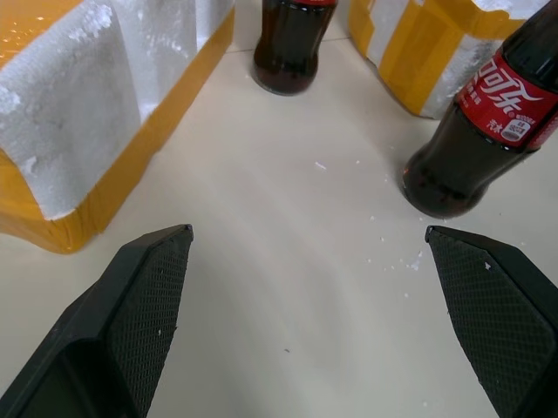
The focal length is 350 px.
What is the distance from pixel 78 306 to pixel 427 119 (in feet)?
1.05

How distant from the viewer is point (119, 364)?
0.06 meters

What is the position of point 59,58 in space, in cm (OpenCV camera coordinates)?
(-8.7, -6.0, 13.5)

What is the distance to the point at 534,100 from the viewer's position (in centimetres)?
16.6

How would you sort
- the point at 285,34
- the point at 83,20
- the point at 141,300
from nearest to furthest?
1. the point at 141,300
2. the point at 83,20
3. the point at 285,34

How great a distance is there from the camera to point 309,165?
0.833 feet

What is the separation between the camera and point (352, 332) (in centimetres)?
19.0

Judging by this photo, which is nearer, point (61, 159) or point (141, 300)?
point (141, 300)

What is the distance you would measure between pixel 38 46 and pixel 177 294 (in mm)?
115

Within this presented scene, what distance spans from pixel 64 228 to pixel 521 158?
248 millimetres

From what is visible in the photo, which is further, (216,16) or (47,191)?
(216,16)

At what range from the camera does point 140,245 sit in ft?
0.26

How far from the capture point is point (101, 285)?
66 millimetres

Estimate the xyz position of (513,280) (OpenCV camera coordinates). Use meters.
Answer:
(0.046, 0.014, 0.066)

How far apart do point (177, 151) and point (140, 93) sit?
0.05 metres

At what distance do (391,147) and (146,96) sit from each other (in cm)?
18.8

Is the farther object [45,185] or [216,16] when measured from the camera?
[216,16]

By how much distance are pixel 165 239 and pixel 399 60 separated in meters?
0.28

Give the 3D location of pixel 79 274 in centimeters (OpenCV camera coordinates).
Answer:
(-10.6, 3.5, 18.2)

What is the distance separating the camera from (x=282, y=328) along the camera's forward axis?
0.18 meters

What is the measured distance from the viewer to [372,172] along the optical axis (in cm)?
26.2

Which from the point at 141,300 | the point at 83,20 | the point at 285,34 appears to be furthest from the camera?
the point at 285,34

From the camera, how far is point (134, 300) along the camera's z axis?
0.218 ft
